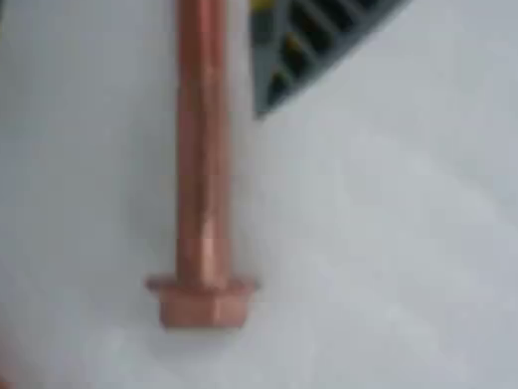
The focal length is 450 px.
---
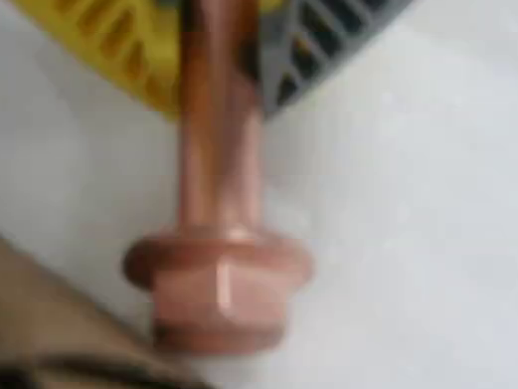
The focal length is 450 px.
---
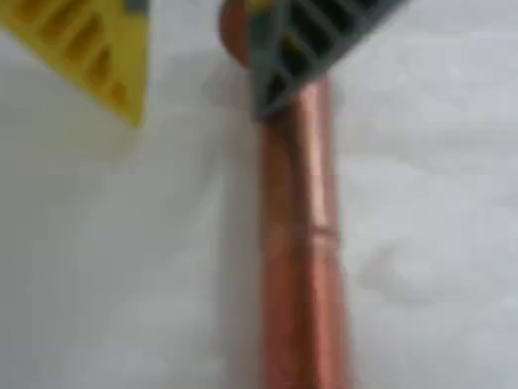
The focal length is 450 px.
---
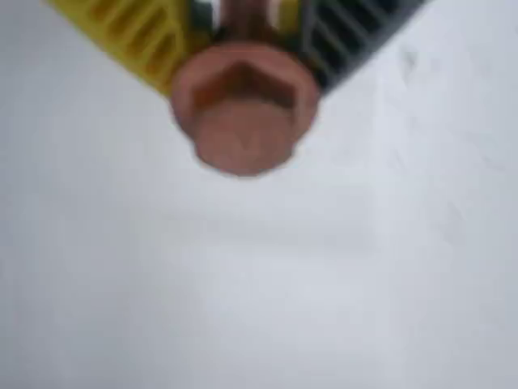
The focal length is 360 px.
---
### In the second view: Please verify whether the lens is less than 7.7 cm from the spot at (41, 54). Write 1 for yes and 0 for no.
0

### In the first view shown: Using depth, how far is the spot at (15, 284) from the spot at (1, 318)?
They're about 1.4 cm apart.

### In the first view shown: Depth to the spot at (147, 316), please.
Around 17.7 cm.

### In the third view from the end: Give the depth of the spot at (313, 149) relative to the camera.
It's 13.2 cm away.

